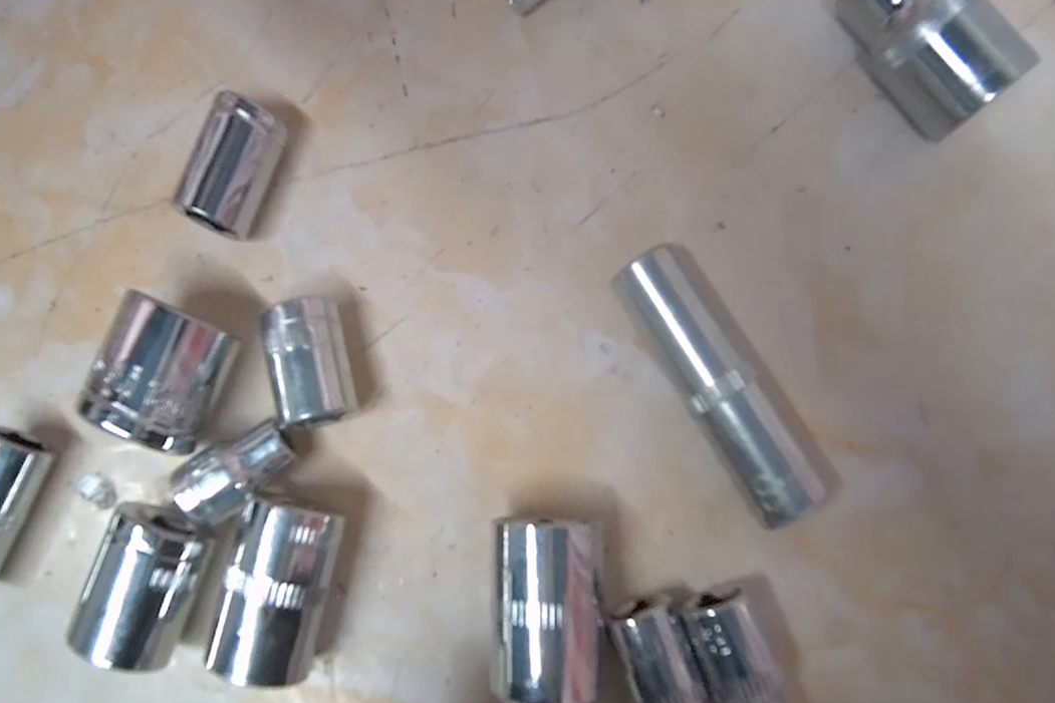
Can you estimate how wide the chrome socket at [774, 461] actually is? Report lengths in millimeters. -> around 13 millimeters
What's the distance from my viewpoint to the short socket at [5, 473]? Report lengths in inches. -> around 4.5 inches
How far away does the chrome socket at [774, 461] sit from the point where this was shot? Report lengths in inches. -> around 4.5 inches
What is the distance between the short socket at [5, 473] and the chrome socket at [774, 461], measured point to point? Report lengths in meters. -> around 0.131 meters
